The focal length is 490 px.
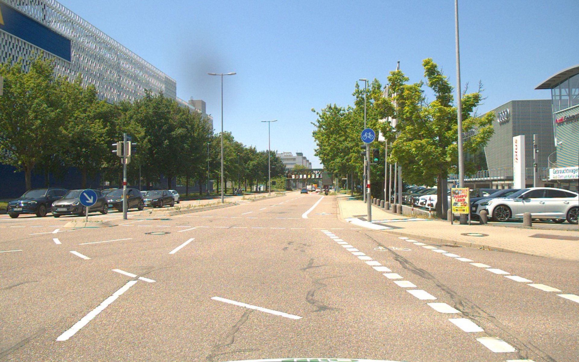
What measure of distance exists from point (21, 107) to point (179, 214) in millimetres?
25232

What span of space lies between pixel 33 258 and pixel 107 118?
50.1 metres

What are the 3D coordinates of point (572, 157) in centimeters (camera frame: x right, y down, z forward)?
(2609, -182, 4565)

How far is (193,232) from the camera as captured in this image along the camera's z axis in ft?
51.7

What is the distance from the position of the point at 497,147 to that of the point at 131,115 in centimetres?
5234

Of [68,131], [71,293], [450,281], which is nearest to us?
[71,293]

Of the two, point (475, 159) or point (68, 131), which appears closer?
point (475, 159)

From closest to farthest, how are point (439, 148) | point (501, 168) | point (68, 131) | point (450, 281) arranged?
point (450, 281) < point (439, 148) < point (68, 131) < point (501, 168)

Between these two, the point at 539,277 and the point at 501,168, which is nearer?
the point at 539,277

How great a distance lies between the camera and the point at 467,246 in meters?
12.7

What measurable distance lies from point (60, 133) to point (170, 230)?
31.6 metres

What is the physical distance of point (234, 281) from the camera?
7.66 metres

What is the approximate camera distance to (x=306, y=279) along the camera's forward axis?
25.7 feet

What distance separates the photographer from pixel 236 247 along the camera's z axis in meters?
12.0

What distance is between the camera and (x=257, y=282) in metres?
7.59

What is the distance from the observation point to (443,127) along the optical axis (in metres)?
19.9

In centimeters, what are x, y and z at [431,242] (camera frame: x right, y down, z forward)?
(368, 166, 1303)

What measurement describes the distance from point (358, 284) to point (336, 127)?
45863mm

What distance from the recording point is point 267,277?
8109 mm

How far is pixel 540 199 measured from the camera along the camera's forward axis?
19.5 metres

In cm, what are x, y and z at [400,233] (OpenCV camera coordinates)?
(334, 169, 1539)

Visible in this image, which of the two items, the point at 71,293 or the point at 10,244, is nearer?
the point at 71,293

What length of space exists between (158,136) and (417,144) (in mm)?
60297
